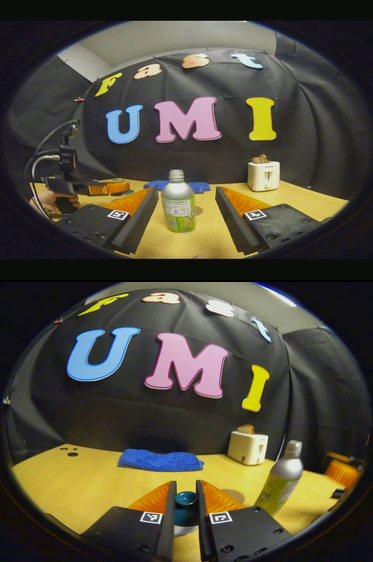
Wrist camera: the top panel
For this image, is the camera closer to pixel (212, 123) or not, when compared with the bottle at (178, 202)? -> No.
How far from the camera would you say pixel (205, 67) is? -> 65.6 cm from the camera.
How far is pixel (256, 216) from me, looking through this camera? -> Estimated at 5.5 cm.
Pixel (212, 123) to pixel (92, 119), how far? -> It's about 85.1 cm.
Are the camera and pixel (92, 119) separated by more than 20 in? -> Yes.
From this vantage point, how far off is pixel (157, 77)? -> That's 71.2 cm.
